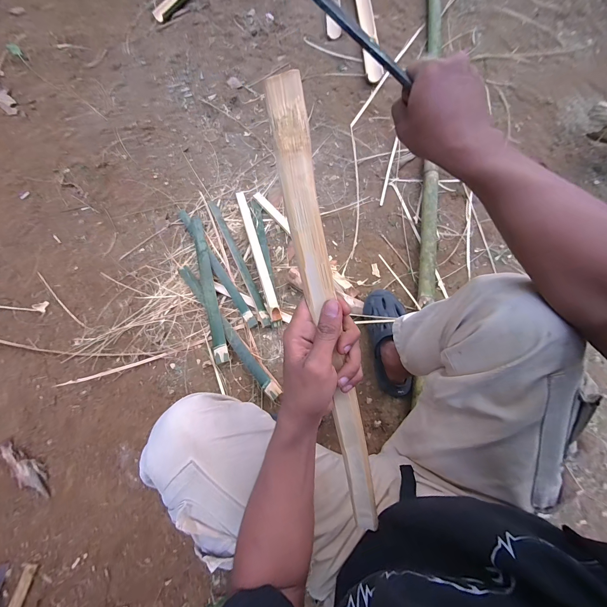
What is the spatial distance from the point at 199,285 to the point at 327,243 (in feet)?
1.408

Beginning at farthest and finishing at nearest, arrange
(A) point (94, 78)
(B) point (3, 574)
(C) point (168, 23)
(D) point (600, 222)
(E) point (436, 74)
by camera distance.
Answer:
(C) point (168, 23), (A) point (94, 78), (B) point (3, 574), (E) point (436, 74), (D) point (600, 222)

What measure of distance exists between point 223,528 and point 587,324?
445 millimetres

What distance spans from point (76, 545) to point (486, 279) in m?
1.000

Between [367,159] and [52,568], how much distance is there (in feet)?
4.740

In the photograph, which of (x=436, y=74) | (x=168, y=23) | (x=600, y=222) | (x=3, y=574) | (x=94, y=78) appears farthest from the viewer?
(x=168, y=23)

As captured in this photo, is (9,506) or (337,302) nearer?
(337,302)

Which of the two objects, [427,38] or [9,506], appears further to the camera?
[427,38]

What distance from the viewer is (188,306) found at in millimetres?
804

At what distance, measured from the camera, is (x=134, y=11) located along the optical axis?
1.297 m

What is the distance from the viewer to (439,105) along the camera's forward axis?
0.882 feet

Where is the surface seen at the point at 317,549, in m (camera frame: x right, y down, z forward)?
(0.018, 0.330, 0.363)

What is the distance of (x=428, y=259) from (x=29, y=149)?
4.836 ft

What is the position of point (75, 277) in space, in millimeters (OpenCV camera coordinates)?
(-690, -78, 822)

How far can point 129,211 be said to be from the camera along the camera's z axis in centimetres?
93.9

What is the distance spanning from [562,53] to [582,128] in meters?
0.537

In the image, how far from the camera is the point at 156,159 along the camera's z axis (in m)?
1.011

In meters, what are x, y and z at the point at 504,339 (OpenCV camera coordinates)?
(0.219, 0.039, 0.295)

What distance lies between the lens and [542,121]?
1115mm

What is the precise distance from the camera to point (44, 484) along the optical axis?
646 mm

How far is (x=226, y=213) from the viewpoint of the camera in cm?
92.8

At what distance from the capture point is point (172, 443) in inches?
12.56

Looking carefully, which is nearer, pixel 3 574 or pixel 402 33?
pixel 3 574
